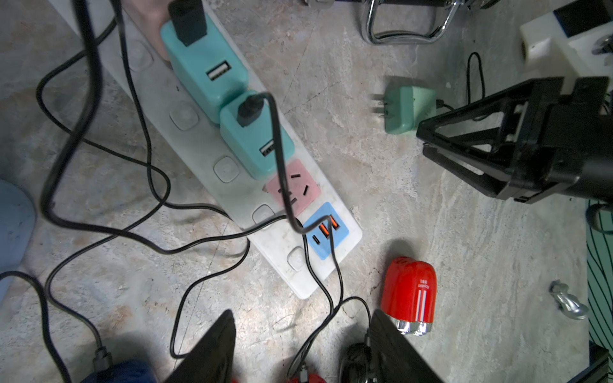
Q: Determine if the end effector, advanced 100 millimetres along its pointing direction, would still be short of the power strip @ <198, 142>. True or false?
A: false
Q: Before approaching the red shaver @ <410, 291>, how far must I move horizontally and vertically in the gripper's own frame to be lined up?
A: right: 105 millimetres; down: 85 millimetres
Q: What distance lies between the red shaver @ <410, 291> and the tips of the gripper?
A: ~160 millimetres
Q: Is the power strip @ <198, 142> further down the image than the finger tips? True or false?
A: false
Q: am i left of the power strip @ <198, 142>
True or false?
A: false
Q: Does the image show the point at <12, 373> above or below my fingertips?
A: below
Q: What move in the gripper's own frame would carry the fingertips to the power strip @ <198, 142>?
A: left: 71 millimetres; up: 51 millimetres; forward: 85 millimetres
